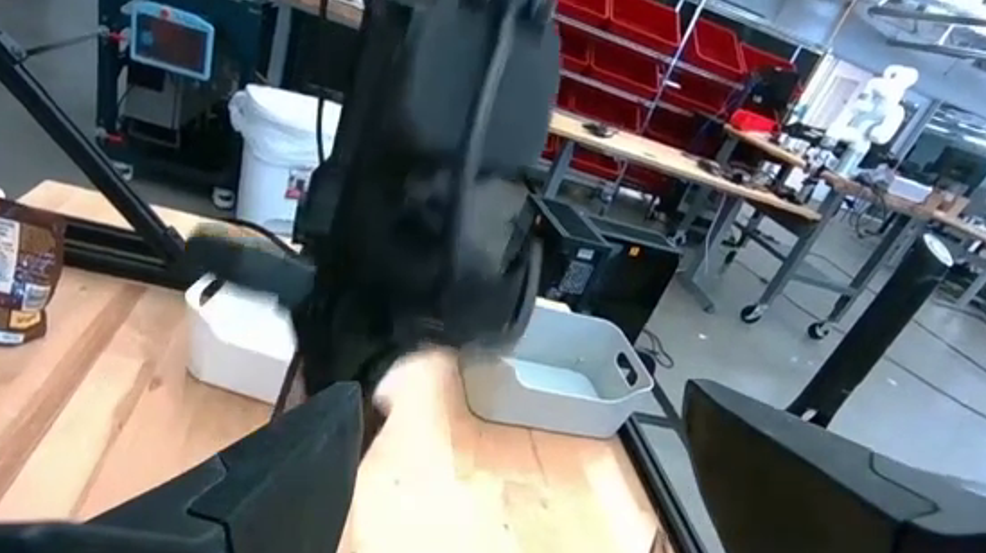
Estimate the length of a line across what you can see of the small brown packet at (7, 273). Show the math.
Real size ≈ 11.9 cm
Edge pixels: (1, 343), (14, 201)
Size in pixels = √((14 - 1)² + (343 - 201)²) = 143 px
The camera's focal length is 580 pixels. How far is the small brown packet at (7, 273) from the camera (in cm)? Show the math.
Depth = focal length × real size / size in pixels = 580 × 11.9 / 143 = 48.3 cm
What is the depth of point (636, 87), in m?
4.115
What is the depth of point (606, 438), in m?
0.657
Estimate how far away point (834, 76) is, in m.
4.303
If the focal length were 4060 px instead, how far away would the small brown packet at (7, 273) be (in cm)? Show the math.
Depth = focal length × real size / size in pixels = 4060 × 11.9 / 143 = 337.9 cm
